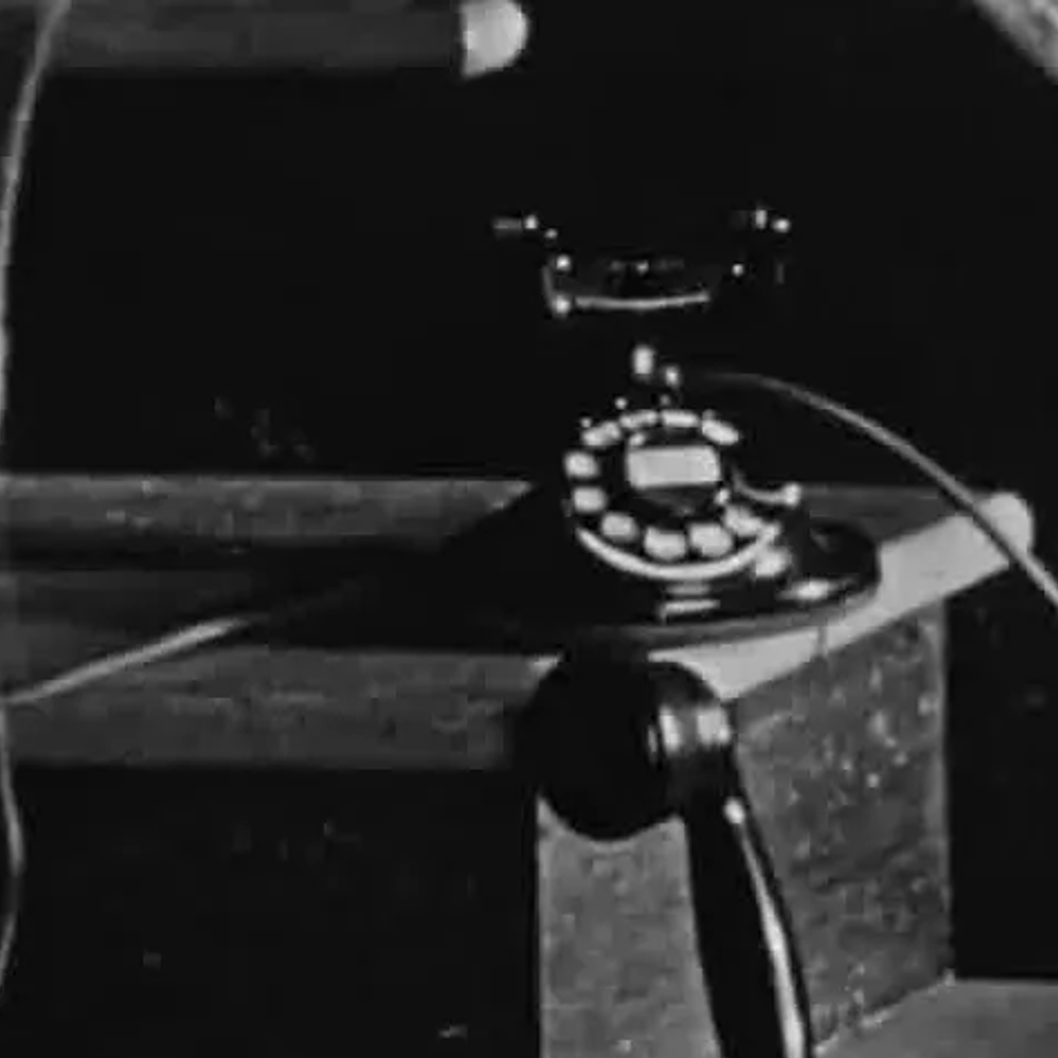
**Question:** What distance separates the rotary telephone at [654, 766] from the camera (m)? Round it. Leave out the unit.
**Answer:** 2.1

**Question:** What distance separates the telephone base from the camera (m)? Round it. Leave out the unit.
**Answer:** 2.2

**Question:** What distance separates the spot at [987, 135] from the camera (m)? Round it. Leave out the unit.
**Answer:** 2.5

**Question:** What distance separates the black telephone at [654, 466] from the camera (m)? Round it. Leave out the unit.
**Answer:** 2.2

